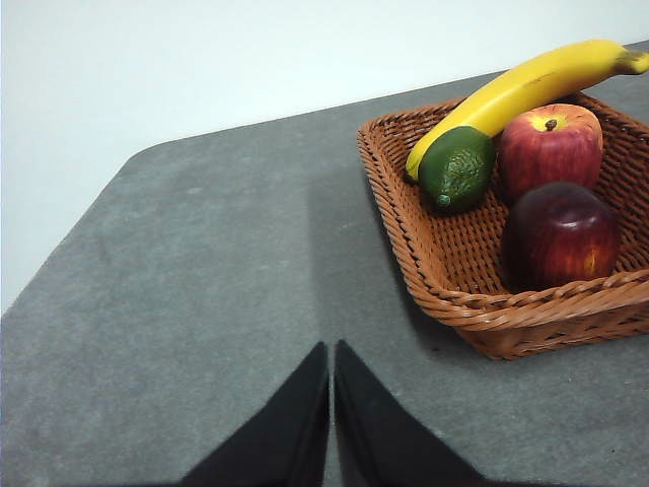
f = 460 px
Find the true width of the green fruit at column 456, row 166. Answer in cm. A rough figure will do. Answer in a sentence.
The physical width of the green fruit at column 456, row 166 comes out to 5 cm.

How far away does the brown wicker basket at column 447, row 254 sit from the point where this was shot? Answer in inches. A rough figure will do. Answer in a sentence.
The range from the camera to the brown wicker basket at column 447, row 254 is 13 in.

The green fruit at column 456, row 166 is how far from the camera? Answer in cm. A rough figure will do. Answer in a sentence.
The green fruit at column 456, row 166 has a depth from the camera of 34 cm.

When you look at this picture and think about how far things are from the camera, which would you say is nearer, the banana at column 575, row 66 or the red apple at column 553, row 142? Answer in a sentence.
Out of the banana at column 575, row 66 and the red apple at column 553, row 142, closest to the camera is the red apple.

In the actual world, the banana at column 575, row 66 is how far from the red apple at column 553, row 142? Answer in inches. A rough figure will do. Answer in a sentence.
The direct distance between the banana at column 575, row 66 and the red apple at column 553, row 142 works out to 4 in.

